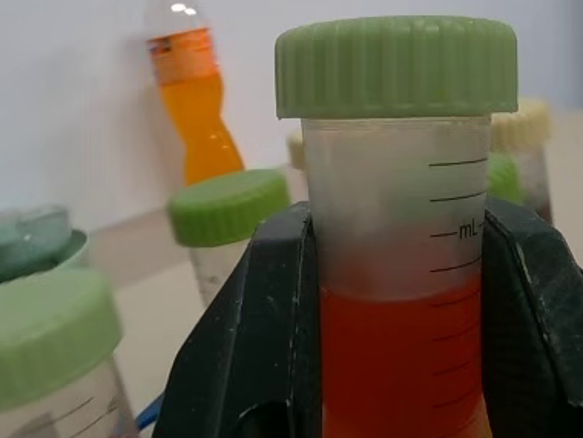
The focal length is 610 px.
(1) What gripper opening do I need for the pale green ribbed cap at pixel [370, 66]? Reply in plain English.
Solution: Approximately 12 mm.
(2) Depth reading at the pale green ribbed cap at pixel [370, 66]? Reply in plain English.
Solution: 73 mm.
(3) I'm curious how long the pale green ribbed cap at pixel [370, 66] is. Reply in plain English.
Solution: Around 32 mm, longest side.
